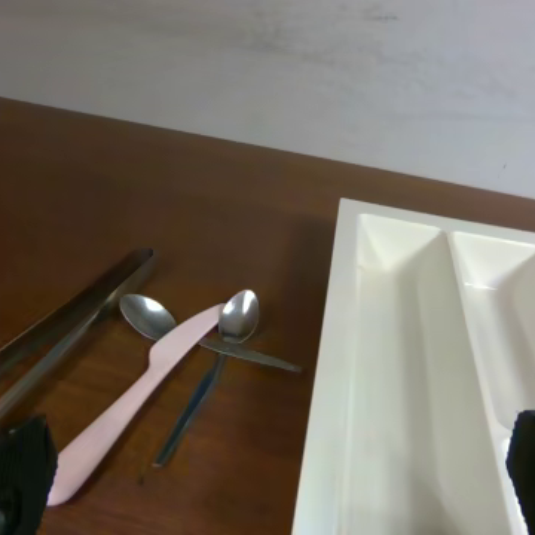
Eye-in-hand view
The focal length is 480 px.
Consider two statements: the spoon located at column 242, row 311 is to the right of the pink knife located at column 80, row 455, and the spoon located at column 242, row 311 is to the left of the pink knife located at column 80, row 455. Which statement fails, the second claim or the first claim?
the second claim
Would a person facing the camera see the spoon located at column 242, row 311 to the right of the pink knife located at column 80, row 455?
no
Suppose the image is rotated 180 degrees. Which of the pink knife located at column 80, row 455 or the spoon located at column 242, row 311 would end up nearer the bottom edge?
the spoon
